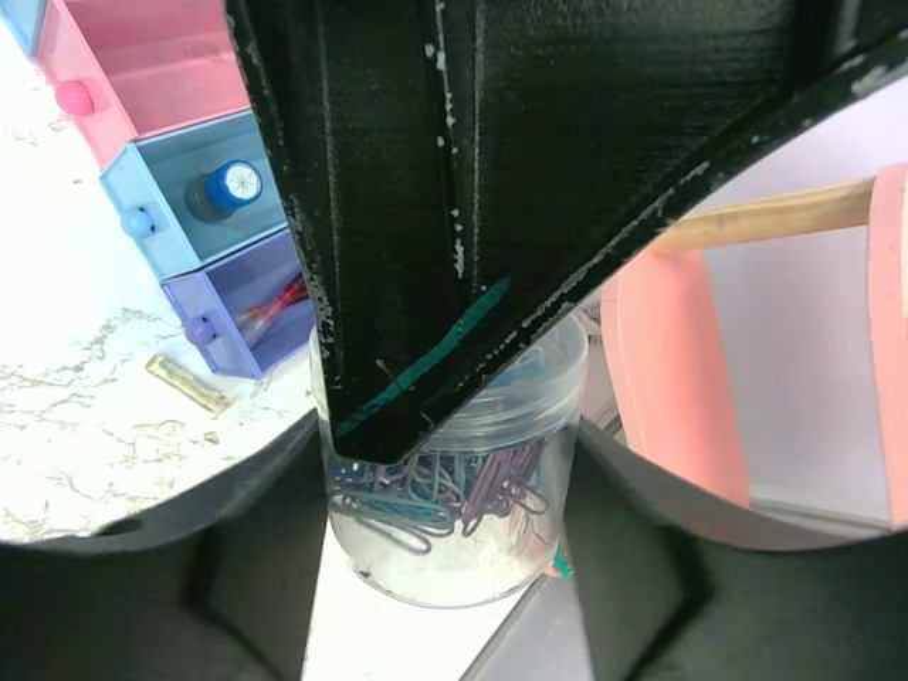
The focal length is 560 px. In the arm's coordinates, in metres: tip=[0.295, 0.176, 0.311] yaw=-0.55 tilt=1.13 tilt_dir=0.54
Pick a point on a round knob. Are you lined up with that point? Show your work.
Round knob: pixel (74, 98)
Where the gripper would land if it went straight down: (135, 398)
Offset right in the picture ≈ -0.047 m
Offset up in the picture ≈ 0.168 m
Picture right, in the arm's axes = (cos(yaw), sin(yaw)) = (cos(-0.55), sin(-0.55)) = (0.853, -0.523)
Picture up, in the arm's axes = (-sin(yaw), cos(yaw)) = (0.523, 0.853)
Move = offset right * picture right + offset up * picture up = -0.047 * (0.853, -0.523) + 0.168 * (0.523, 0.853) = (0.048, 0.168) m
New position = tip + move = (0.295, 0.176) + (0.048, 0.168) = (0.343, 0.344) m
Length of the move = sqrt(0.048^2 + 0.168^2) = 0.175 m
Lined up (within 0.02 m)? 0.175 >= 0.02, so no
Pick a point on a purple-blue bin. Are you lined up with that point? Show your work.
Purple-blue bin: pixel (213, 297)
Where the gripper would land if it went straight down: (135, 398)
Offset right in the picture ≈ 0.021 m
Offset up in the picture ≈ 0.060 m
Picture right, in the arm's axes = (cos(yaw), sin(yaw)) = (cos(-0.55), sin(-0.55)) = (0.853, -0.523)
Picture up, in the arm's axes = (-sin(yaw), cos(yaw)) = (0.523, 0.853)
Move = offset right * picture right + offset up * picture up = 0.021 * (0.853, -0.523) + 0.060 * (0.523, 0.853) = (0.049, 0.040) m
New position = tip + move = (0.295, 0.176) + (0.049, 0.040) = (0.344, 0.216) m
Length of the move = sqrt(0.049^2 + 0.040^2) = 0.063 m
Lined up (within 0.02 m)? 0.063 >= 0.02, so no
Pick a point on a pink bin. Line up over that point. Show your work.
Pink bin: pixel (136, 70)
Where the gripper would land if it went straight down: (135, 398)
Offset right in the picture ≈ -0.007 m
Offset up in the picture ≈ 0.218 m
Picture right, in the arm's axes = (cos(yaw), sin(yaw)) = (cos(-0.55), sin(-0.55)) = (0.853, -0.523)
Picture up, in the arm's axes = (-sin(yaw), cos(yaw)) = (0.523, 0.853)
Move = offset right * picture right + offset up * picture up = -0.007 * (0.853, -0.523) + 0.218 * (0.523, 0.853) = (0.108, 0.190) m
New position = tip + move = (0.295, 0.176) + (0.108, 0.190) = (0.403, 0.366) m
Length of the move = sqrt(0.108^2 + 0.190^2) = 0.219 m
Lined up to begin with (within 0.02 m)? 0.219 >= 0.02, so no
